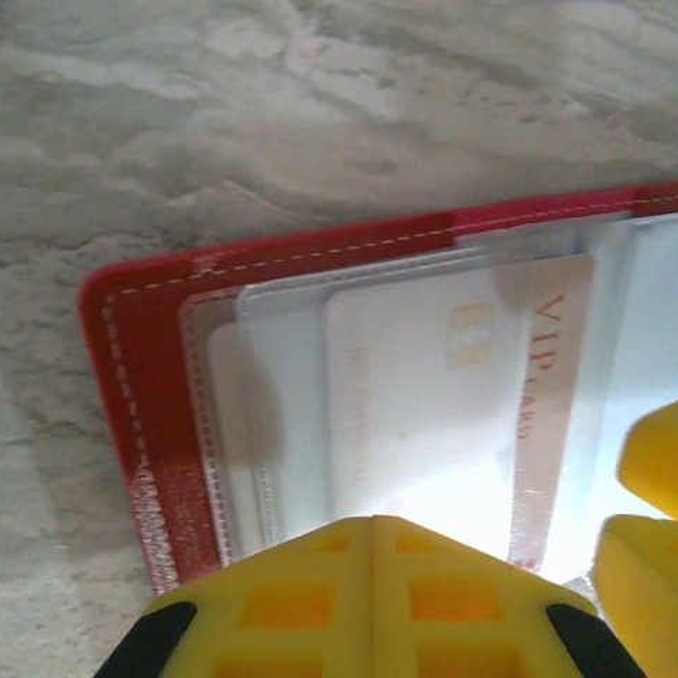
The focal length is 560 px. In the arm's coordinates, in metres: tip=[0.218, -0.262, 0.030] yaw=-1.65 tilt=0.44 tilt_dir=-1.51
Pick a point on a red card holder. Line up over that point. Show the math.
Red card holder: pixel (130, 367)
Where the gripper would land: (337, 497)
Offset right in the picture ≈ -0.032 m
Offset up in the picture ≈ 0.033 m
Picture right, in the arm's axes = (cos(yaw), sin(yaw)) = (cos(-1.65), sin(-1.65)) = (-0.079, -0.997)
Picture up, in the arm's axes = (-sin(yaw), cos(yaw)) = (0.997, -0.079)
Move = offset right × picture right + offset up × picture up = -0.032 × (-0.079, -0.997) + 0.033 × (0.997, -0.079) = (0.035, 0.029) m
Target = tip + move = (0.218, -0.262) + (0.035, 0.029) = (0.253, -0.233) m
Distance to move = √(0.035² + 0.029²) = 0.045 m
Lined up before the move (within 0.02 m)? 0.045 ≥ 0.02, so no
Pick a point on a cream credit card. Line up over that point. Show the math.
Cream credit card: pixel (427, 410)
Where the gripper would land: (337, 497)
Offset right in the picture ≈ 0.018 m
Offset up in the picture ≈ 0.014 m
Picture right, in the arm's axes = (cos(yaw), sin(yaw)) = (cos(-1.65), sin(-1.65)) = (-0.079, -0.997)
Picture up, in the arm's axes = (-sin(yaw), cos(yaw)) = (0.997, -0.079)
Move = offset right × picture right + offset up × picture up = 0.018 × (-0.079, -0.997) + 0.014 × (0.997, -0.079) = (0.013, -0.019) m
Target = tip + move = (0.218, -0.262) + (0.013, -0.019) = (0.231, -0.281) m
Distance to move = √(0.013² + (-0.019)²) = 0.023 m
Lined up before the move (within 0.02 m)? 0.023 ≥ 0.02, so no
